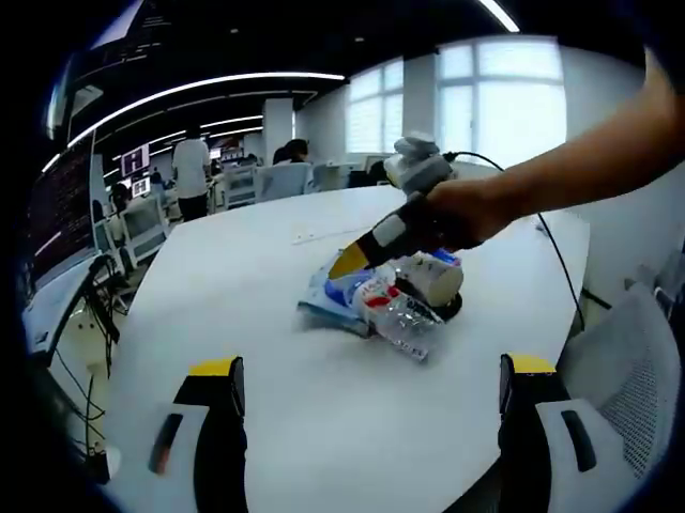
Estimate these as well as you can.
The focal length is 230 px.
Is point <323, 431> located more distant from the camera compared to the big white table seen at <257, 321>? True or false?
False.

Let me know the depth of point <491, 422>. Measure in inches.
About 6.5 in.

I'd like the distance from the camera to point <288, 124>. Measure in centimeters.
About 472.5 cm.

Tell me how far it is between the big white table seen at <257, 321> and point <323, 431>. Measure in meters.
About 0.196 m.

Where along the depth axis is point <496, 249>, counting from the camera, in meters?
About 0.540 m.

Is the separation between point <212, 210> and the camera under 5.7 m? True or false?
True.

